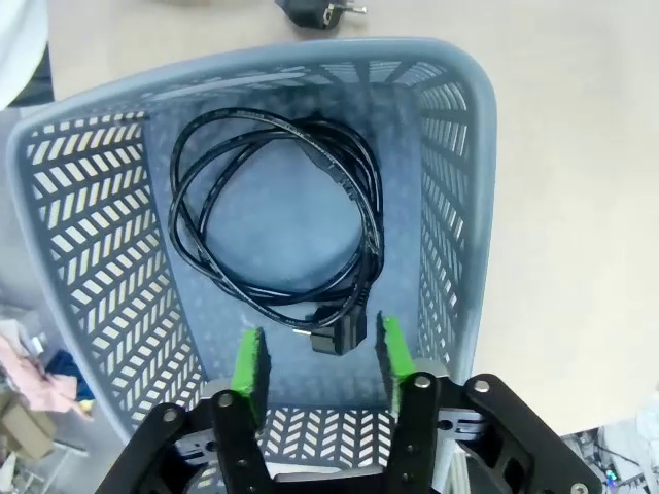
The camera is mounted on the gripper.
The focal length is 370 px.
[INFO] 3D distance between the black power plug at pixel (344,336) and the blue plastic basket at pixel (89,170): 0.208 m.
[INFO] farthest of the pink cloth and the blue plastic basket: The pink cloth.
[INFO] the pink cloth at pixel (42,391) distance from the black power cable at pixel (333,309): 2.299 m.
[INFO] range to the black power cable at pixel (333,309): 0.279 m.
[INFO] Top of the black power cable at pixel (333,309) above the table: 0.038 m.
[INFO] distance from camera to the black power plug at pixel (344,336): 0.265 m.
